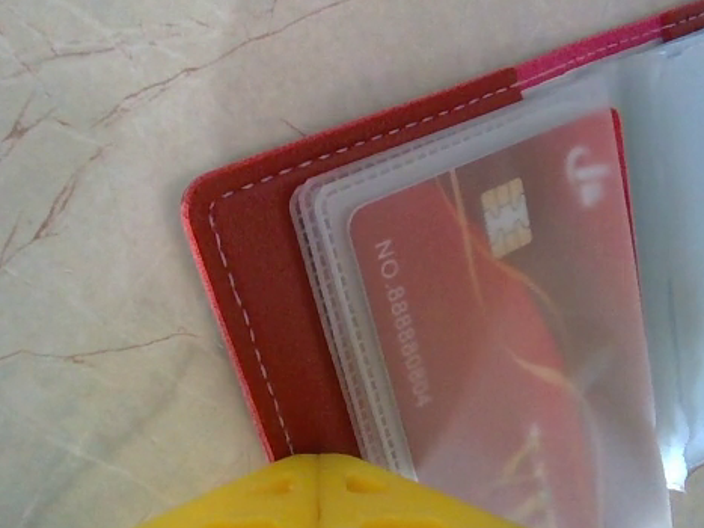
**Estimate how far from the lens pixel x=630, y=47 is. Roughly is fine.**
I'd say 5 inches.

**Estimate how far from the lens pixel x=285, y=115 is. Roughly is fine.**
I'd say 3 inches.

**Estimate how far from the lens pixel x=119, y=14 is. Roughly is fine.**
I'd say 3 inches.

**Estimate how far from the lens pixel x=582, y=193 is. Roughly is fine.**
I'd say 4 inches.

